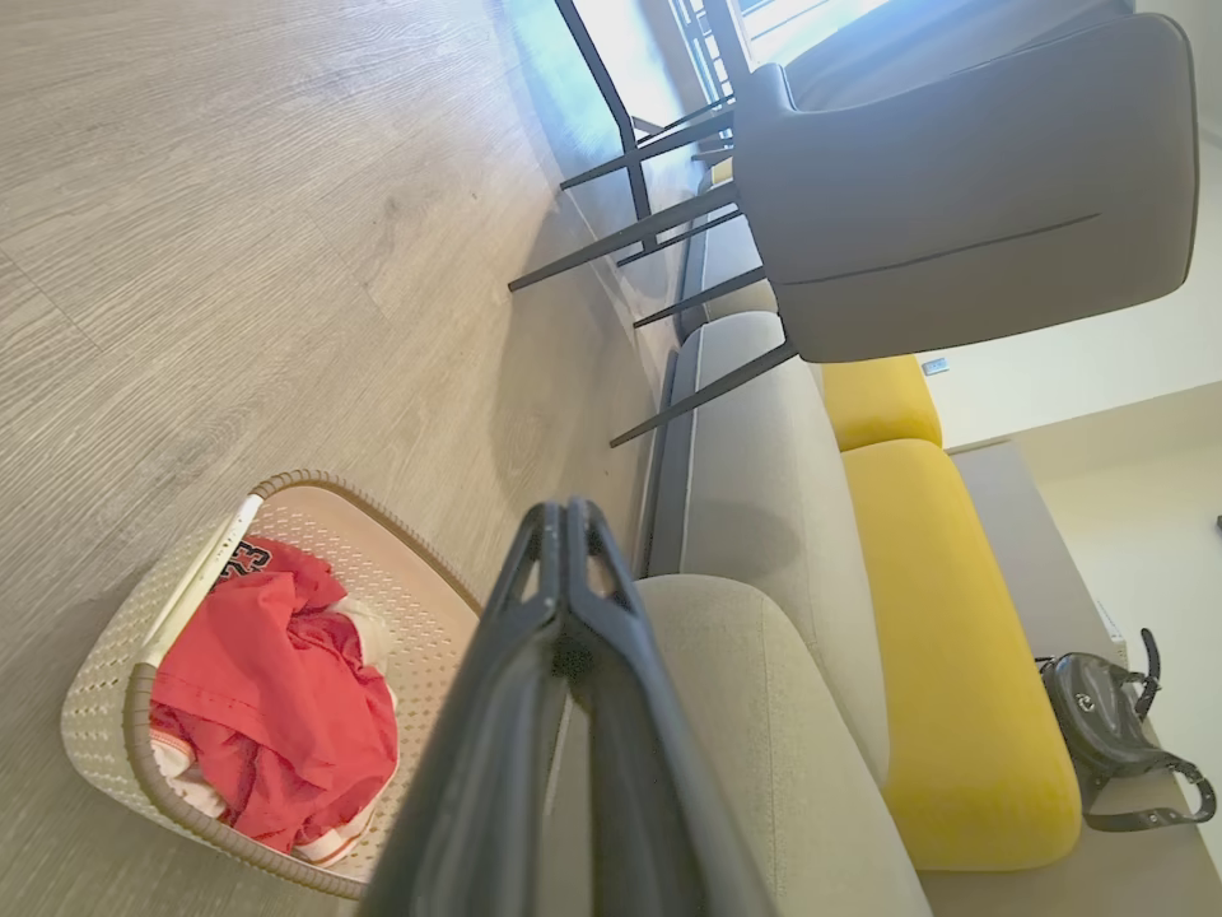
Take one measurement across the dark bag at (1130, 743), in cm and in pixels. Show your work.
Real size ≈ 42.0 cm
Edge pixels: (1104, 658), (1156, 828)
Size in the image = √((1156 - 1104)² + (828 - 658)²) = 178 px
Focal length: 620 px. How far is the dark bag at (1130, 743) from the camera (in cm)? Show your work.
Distance = focal length · real size / size in the image = 620 · 42.0 / 178 = 146.3 cm
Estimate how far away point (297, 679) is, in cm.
44.6
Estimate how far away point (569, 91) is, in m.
1.696
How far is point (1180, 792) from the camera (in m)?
1.362
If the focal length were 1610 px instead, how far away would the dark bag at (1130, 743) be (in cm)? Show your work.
Distance = focal length · real size / size in the image = 1610 · 42.0 / 178 = 379.9 cm
